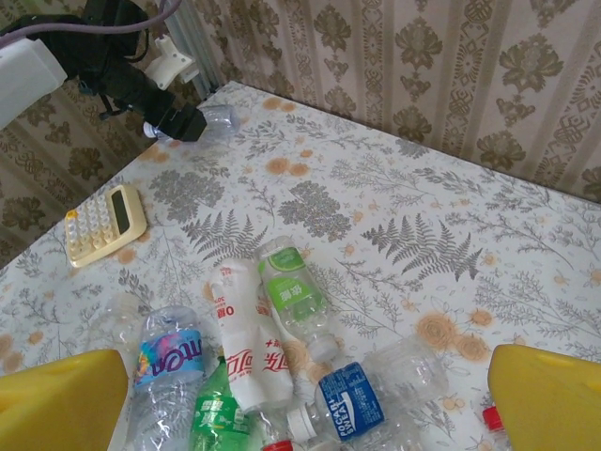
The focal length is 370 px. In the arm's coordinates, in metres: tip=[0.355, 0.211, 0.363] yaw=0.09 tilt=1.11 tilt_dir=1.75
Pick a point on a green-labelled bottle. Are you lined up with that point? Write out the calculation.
Green-labelled bottle: at (291, 299)
Spot straight below the gripper: below the picture
Error right in the picture ≈ -0.064 m
Error up in the picture ≈ 0.164 m
Picture right, in the arm's axes = (cos(yaw), sin(yaw)) = (cos(0.09), sin(0.09)) = (0.996, 0.090)
Picture up, in the arm's axes = (-sin(yaw), cos(yaw)) = (-0.090, 0.996)
Move = error right * picture right + error up * picture up = -0.064 * (0.996, 0.090) + 0.164 * (-0.090, 0.996) = (-0.079, 0.158) m
Goal = tip + move = (0.355, 0.211) + (-0.079, 0.158) = (0.276, 0.369) m
Length of the move = sqrt((-0.079)^2 + 0.158^2) = 0.177 m
Lined up (within 0.02 m)? 0.177 >= 0.02, so no
